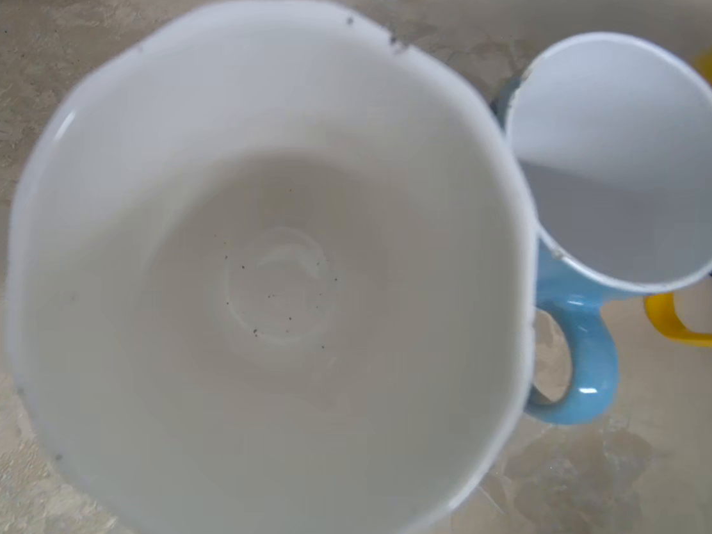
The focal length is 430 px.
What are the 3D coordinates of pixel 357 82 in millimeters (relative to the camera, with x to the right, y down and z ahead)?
(-1, -28, 73)

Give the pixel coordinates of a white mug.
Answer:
(263, 279)

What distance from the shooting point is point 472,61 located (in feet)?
0.934

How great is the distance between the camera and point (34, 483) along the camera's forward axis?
16.7 cm

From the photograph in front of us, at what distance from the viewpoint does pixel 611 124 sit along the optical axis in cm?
18.7

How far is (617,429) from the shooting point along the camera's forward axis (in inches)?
10.32

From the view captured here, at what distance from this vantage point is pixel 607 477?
25.5 cm

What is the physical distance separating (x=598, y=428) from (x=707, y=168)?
5.50 inches

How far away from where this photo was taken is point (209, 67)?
0.068 meters

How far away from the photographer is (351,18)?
6.6 cm

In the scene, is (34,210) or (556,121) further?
(556,121)

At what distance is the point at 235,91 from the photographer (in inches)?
2.90

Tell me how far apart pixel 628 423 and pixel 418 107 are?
0.831 ft

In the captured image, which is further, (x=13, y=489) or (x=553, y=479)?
(x=553, y=479)

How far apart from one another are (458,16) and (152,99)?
10.57 inches

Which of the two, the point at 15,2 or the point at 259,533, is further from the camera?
the point at 15,2

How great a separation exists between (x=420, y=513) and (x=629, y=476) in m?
0.239

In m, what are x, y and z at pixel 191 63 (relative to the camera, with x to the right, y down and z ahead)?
(-0.027, -0.031, 0.066)
